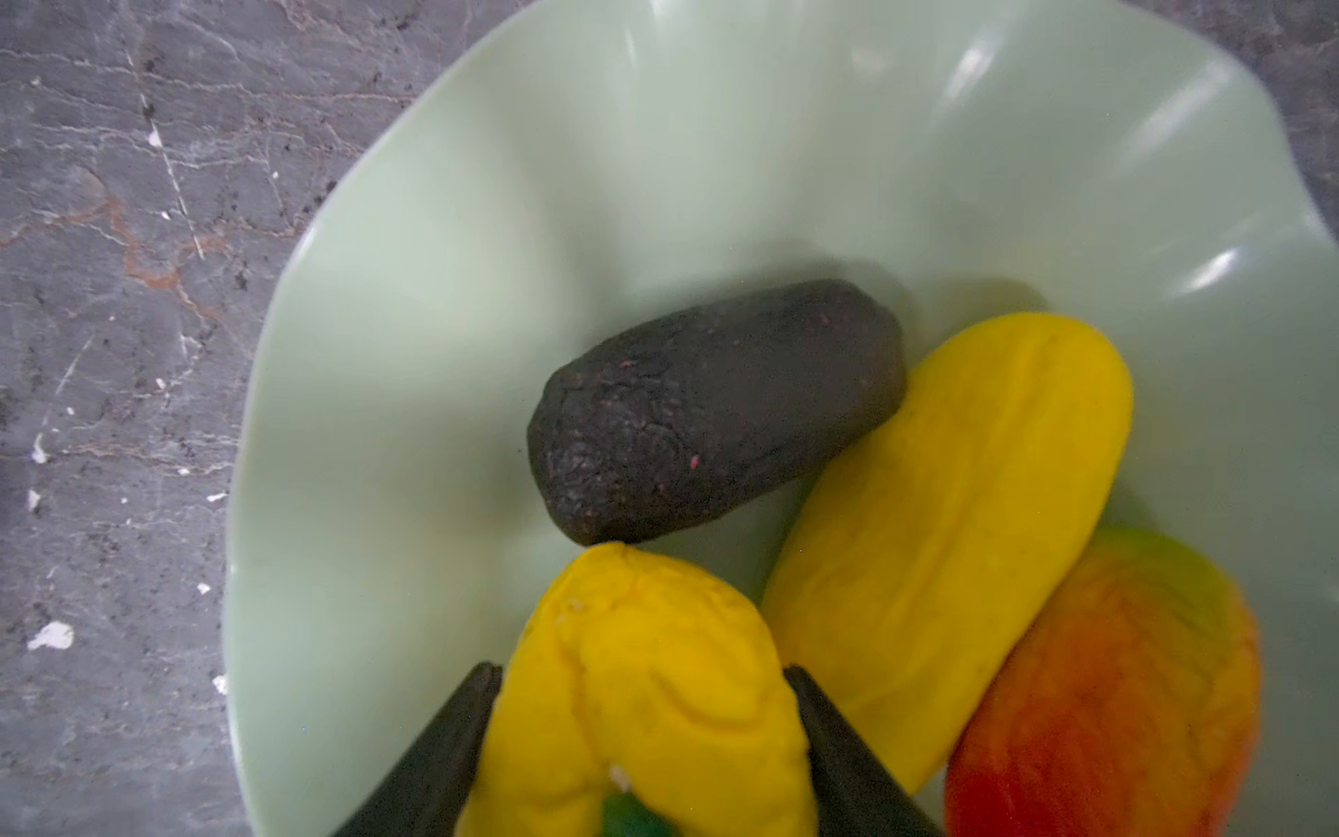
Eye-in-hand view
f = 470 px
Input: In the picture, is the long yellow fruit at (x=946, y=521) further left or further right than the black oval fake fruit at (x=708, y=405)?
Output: right
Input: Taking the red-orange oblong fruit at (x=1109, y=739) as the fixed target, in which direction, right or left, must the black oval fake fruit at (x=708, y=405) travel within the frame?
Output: right
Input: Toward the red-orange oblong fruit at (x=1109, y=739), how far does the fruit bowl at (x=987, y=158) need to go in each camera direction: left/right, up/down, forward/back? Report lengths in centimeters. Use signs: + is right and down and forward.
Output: +1.3, +10.7, -1.3
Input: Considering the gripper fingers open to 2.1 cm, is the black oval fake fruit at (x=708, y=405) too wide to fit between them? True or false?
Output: true
